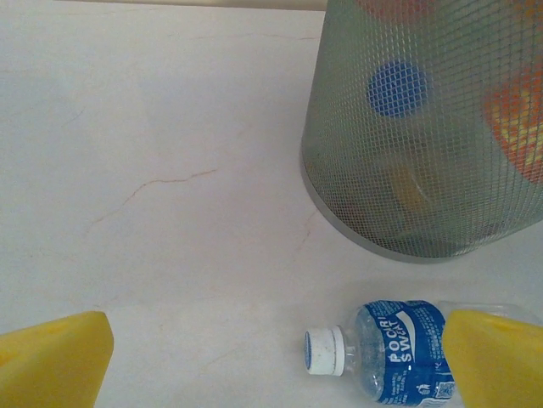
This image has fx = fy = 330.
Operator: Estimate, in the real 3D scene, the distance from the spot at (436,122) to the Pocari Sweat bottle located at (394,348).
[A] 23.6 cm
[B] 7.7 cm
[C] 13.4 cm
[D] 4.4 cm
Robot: [C] 13.4 cm
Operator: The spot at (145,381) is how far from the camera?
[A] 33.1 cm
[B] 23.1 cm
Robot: [B] 23.1 cm
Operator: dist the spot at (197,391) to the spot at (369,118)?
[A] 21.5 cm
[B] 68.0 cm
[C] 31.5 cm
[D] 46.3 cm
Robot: [A] 21.5 cm
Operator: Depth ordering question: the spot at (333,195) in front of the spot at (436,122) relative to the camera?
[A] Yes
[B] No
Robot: [B] No
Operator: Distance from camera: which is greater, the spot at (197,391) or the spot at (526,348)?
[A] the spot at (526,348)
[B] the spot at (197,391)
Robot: [B] the spot at (197,391)
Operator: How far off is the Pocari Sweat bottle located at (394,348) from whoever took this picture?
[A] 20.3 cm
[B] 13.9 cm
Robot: [A] 20.3 cm
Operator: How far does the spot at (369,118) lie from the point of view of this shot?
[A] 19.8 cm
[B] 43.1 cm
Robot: [A] 19.8 cm
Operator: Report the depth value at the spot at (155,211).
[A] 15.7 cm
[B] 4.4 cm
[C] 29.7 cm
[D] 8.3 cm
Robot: [C] 29.7 cm
